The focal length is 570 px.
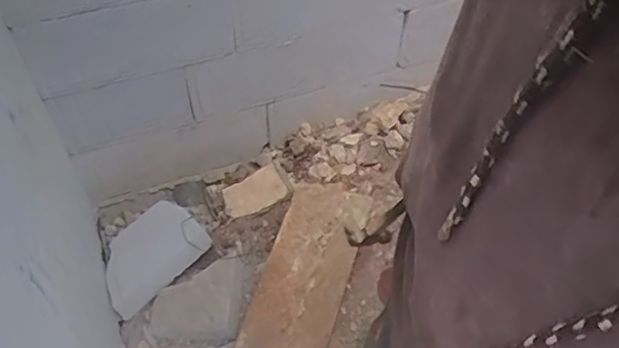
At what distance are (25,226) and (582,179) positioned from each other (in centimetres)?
160.7

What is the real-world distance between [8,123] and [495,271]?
4.285 feet

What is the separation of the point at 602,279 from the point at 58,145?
1.435 meters

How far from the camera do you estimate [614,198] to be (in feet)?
0.677

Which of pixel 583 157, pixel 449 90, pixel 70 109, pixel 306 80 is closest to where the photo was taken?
pixel 583 157

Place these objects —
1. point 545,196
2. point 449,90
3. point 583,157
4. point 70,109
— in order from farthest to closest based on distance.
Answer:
point 70,109 → point 449,90 → point 545,196 → point 583,157

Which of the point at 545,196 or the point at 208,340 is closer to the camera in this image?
the point at 545,196

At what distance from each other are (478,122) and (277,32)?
127.9cm

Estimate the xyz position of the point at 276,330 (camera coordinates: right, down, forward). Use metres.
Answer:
(-0.077, 0.364, 1.327)

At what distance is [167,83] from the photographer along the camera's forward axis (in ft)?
4.779

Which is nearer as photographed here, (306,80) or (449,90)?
(449,90)

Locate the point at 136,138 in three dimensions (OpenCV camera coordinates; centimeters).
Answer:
(-48.2, -9.8, 156.6)

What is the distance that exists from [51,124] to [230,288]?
61.0 centimetres

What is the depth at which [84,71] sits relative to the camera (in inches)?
51.10

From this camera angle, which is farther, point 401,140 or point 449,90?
point 401,140

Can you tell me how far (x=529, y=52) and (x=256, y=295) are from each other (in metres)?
1.197

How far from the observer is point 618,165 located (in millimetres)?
203

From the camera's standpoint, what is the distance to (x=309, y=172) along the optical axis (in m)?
1.676

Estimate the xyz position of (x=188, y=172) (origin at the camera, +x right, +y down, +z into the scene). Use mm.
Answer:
(-372, -4, 1730)

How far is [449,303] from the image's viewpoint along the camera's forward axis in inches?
12.44

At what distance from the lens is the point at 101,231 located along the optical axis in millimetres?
1692

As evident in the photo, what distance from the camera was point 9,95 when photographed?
4.042 feet

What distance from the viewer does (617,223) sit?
207 millimetres
